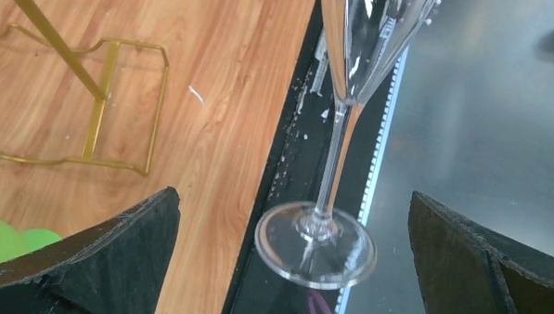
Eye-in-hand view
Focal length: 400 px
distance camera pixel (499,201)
54.8 cm.

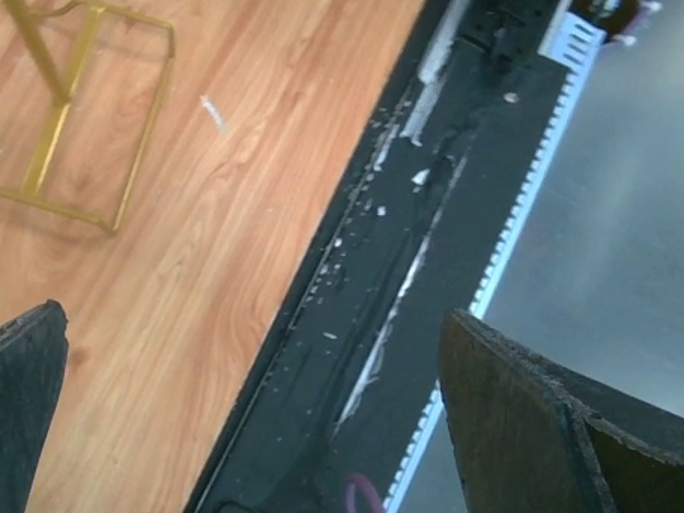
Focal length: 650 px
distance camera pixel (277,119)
50.5 cm.

